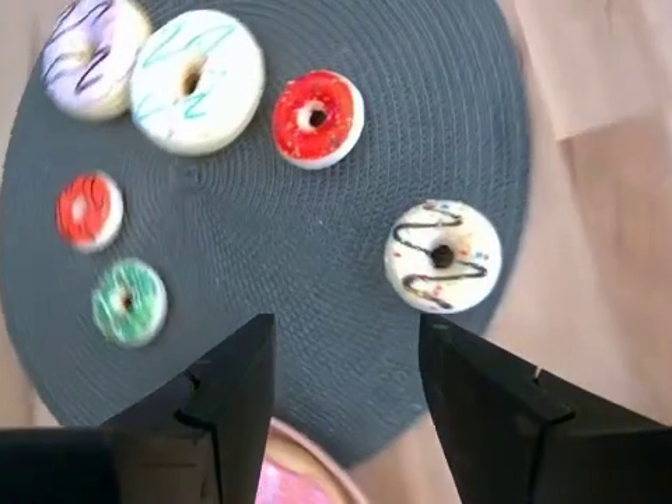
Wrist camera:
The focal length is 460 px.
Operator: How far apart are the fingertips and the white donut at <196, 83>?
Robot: 20.7 centimetres
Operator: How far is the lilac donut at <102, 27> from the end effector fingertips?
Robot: 27.9 centimetres
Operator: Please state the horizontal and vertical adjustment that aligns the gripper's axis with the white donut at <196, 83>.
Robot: left by 7.7 centimetres and up by 5.6 centimetres
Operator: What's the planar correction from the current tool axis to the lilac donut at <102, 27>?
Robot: left by 14.3 centimetres and up by 9.0 centimetres
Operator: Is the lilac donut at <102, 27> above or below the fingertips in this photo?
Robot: above
